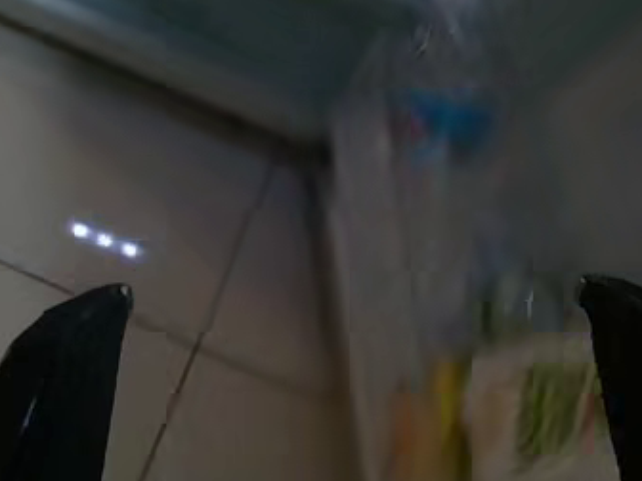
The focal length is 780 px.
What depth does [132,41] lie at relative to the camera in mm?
813

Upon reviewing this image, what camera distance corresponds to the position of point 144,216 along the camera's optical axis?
0.826 metres

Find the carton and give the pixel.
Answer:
[537,417]

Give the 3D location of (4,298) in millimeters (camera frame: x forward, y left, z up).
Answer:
(758, 312, -57)

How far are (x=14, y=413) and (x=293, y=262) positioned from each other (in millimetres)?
780

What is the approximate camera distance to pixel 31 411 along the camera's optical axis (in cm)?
7.8

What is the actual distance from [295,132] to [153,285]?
0.236 metres

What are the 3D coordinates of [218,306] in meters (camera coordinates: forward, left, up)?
(0.819, 0.108, -0.068)

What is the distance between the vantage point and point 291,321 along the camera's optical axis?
83.6cm

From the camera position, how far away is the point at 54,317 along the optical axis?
0.306 ft

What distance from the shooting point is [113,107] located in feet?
2.807

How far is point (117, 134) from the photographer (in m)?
0.848

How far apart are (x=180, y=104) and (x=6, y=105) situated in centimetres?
19.0

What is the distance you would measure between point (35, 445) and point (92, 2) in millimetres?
791

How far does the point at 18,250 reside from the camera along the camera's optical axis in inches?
30.61
